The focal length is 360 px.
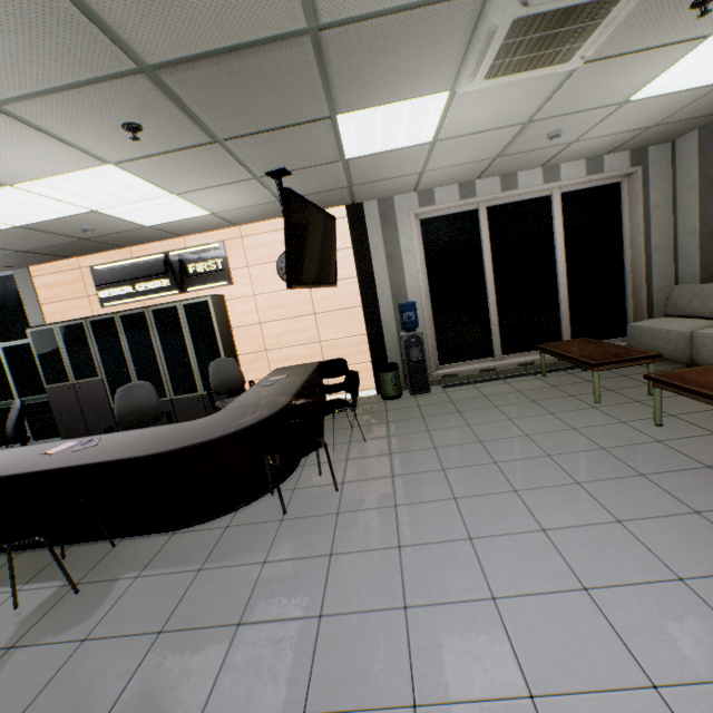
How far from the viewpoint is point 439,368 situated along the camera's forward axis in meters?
6.49

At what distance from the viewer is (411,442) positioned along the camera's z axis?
4207 millimetres

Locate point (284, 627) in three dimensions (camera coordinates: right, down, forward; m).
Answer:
(-0.41, 1.56, 2.06)

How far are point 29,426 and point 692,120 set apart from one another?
39.1 feet

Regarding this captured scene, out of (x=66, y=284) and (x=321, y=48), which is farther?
(x=66, y=284)

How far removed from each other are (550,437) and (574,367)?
2823 millimetres

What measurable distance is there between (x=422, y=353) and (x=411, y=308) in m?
0.77

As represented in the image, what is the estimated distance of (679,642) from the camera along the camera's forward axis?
1.63 metres

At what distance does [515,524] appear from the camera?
8.43 feet

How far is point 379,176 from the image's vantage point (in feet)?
15.6

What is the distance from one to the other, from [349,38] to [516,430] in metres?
3.83

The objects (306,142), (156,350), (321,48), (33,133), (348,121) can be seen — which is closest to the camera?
(321,48)

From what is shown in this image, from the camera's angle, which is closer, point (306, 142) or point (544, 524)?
point (544, 524)

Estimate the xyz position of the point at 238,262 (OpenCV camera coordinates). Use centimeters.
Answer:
(-205, -164, 621)

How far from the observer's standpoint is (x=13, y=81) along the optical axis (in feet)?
6.60

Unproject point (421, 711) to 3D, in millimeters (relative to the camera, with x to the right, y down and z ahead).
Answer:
(281, 1531, 1538)

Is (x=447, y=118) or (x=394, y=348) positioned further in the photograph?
(x=394, y=348)

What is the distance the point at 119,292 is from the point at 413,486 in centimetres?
606

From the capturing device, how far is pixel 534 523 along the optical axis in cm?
255

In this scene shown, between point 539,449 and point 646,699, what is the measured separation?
225 cm

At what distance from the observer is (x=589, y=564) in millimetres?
2127

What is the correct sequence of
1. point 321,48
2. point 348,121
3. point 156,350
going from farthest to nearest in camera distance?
1. point 156,350
2. point 348,121
3. point 321,48

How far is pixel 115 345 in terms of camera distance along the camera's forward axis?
6016 millimetres
